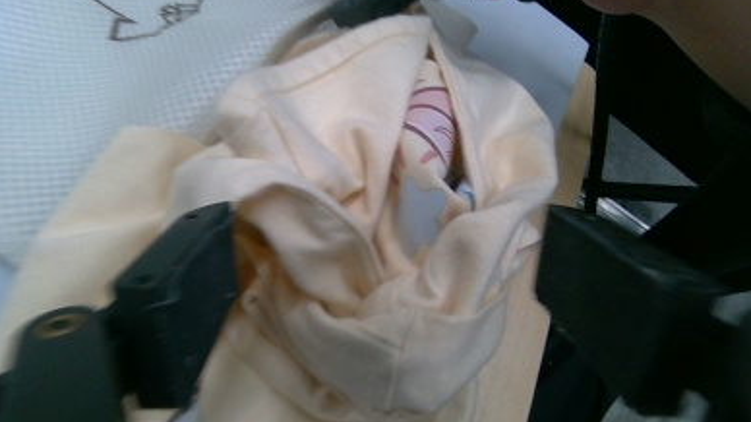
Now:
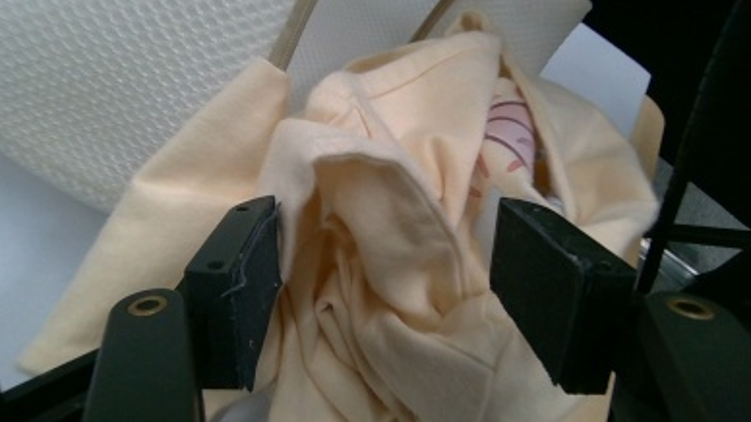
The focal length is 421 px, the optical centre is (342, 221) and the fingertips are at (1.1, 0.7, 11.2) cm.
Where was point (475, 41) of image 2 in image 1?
[400, 25]
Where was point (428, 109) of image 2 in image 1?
[351, 98]
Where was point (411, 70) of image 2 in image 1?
[335, 57]
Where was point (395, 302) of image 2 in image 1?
[315, 293]
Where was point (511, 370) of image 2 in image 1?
[415, 348]
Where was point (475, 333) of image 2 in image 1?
[384, 318]
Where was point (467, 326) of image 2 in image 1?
[378, 310]
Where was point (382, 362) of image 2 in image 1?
[307, 346]
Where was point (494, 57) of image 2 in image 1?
[419, 40]
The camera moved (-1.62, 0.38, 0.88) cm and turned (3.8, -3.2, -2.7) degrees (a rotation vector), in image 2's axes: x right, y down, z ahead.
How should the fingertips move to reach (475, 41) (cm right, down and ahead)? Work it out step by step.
Same point in image 1: (400, 25)
Lens distortion: small
With the camera's turn undone = (400, 25) rotated by (-3.8, 3.2, 2.7) degrees = (431, 60)
Disparity in x = 431 - 475 = -44 px
Pixels from centre = 431 - 342 = 89 px
Depth = (focal length * move right - pixels from centre * move ahead) / disparity = (421 * (-1.62) - 89 * 0.88) / (-44) = (-682.02 - 78.32) / (-44) = -760.34 / (-44) = 17.3 cm
Right of the camera = (x - centre x) * depth / focal length = (475 - 342) * 17.3 / 421 = 5.5 cm
Down from the camera = (y - centre y) * depth / focal length = (41 - 221) * 17.3 / 421 = -7.4 cm
Offset = (right, down, depth) - fingertips = (5.5, -7.4, 17.3) - (1.1, 0.7, 11.2) = (4.4, -8.1, 6.1) cm
Between the fingers? no
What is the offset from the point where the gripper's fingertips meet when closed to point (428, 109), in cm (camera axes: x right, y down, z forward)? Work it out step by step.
Same point in image 1: (351, 98)
Lens distortion: small
With the camera's turn undone = (351, 98) rotated by (-3.8, 3.2, 2.7) degrees = (379, 129)
Disparity in x = 379 - 428 = -49 px
Pixels from centre = 379 - 342 = 37 px
Depth = (focal length * move right - pixels from centre * move ahead) / disparity = (421 * (-1.62) - 37 * 0.88) / (-49) = (-682.02 - 32.56) / (-49) = -714.58 / (-49) = 14.6 cm
Right of the camera = (x - centre x) * depth / focal length = (428 - 342) * 14.6 / 421 = 3.0 cm
Down from the camera = (y - centre y) * depth / focal length = (109 - 221) * 14.6 / 421 = -3.9 cm
Offset = (right, down, depth) - fingertips = (3.0, -3.9, 14.6) - (1.1, 0.7, 11.2) = (1.9, -4.6, 3.4) cm
Between the fingers? no
